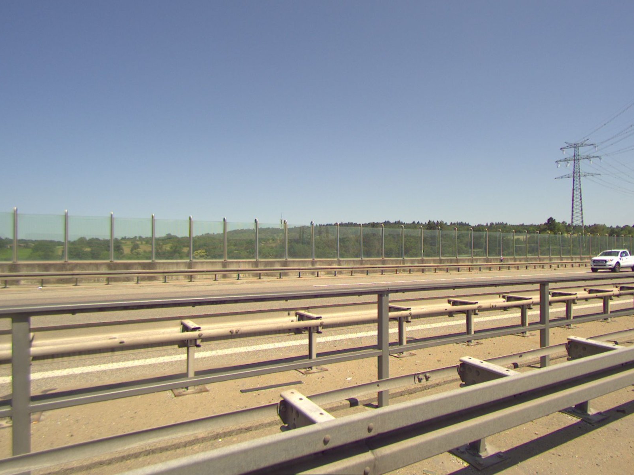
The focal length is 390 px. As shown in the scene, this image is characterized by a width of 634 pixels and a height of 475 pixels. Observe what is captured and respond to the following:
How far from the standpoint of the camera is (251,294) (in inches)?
550

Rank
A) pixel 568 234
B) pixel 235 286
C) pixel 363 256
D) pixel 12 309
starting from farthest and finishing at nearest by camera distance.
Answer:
1. pixel 568 234
2. pixel 363 256
3. pixel 235 286
4. pixel 12 309

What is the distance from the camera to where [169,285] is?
1829 cm

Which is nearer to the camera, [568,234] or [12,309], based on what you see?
[12,309]

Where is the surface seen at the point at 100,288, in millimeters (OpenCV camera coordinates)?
(-9377, 2135, 17086)

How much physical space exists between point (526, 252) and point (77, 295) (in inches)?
1511

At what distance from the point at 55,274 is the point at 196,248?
6932mm

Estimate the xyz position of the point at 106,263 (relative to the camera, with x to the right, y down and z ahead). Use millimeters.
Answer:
(-10879, 1305, 20392)

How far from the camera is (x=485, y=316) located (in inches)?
336

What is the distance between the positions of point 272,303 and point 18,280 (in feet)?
47.7

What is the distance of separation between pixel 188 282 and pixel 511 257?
99.4 feet

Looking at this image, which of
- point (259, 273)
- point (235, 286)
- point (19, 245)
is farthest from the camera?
point (259, 273)

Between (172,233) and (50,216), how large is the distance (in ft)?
18.7

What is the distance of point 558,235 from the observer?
135ft

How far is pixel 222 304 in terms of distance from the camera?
11.2 meters

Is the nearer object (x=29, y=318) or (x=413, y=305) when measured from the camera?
(x=413, y=305)

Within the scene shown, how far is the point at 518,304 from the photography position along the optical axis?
654 centimetres

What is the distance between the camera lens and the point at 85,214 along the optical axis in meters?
20.1

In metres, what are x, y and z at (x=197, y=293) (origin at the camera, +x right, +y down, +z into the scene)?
(-4.41, 1.98, 14.45)

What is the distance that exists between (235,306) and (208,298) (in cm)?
274

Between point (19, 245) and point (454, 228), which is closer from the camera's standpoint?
point (19, 245)

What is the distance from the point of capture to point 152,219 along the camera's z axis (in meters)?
21.7

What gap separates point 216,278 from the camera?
71.1 feet
